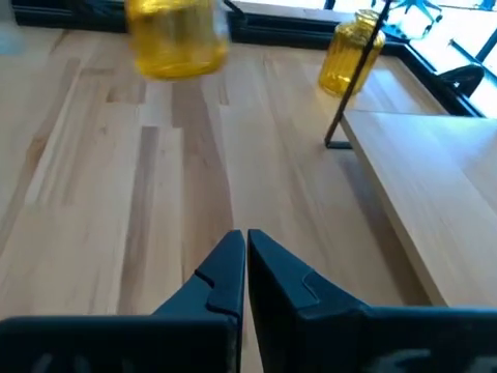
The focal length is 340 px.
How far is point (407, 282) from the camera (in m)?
0.27
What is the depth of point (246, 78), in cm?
45.6
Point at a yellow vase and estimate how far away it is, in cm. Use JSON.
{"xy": [178, 27], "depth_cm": 21.3}
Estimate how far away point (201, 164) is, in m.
0.33
